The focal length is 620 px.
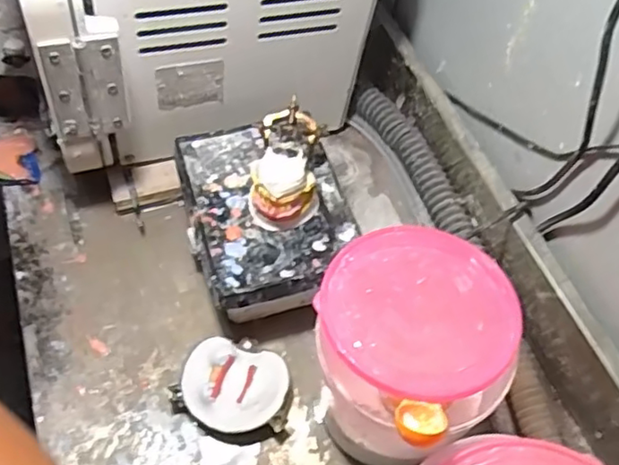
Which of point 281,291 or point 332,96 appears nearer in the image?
point 281,291

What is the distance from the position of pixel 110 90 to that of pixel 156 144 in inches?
5.87

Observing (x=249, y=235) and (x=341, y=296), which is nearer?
(x=341, y=296)

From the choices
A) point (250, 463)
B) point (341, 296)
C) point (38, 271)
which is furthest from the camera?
point (38, 271)

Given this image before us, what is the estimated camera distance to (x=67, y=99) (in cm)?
54.9

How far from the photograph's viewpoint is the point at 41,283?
2.187 feet

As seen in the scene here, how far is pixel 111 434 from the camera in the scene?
0.587 meters

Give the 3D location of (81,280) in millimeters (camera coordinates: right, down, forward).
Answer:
(-250, 53, 673)

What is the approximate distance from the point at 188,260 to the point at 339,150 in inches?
9.61

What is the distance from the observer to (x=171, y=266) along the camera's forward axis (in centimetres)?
68.8

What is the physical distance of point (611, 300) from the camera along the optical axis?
0.575 meters

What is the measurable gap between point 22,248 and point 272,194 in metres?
0.306

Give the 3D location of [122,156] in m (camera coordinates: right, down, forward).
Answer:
(-0.214, -0.087, 0.705)

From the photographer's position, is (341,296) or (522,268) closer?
(341,296)

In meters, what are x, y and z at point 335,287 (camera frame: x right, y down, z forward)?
(0.021, 0.045, 0.508)

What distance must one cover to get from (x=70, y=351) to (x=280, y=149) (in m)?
0.296

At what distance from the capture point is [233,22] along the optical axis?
0.604m

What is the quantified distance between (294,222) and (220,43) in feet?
0.635

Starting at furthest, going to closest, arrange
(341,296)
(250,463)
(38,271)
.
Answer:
(38,271) → (250,463) → (341,296)

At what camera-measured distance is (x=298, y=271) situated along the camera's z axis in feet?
1.959

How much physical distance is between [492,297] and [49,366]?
0.432m

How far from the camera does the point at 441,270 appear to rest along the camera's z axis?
521mm

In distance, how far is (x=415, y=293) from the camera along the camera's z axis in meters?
0.507
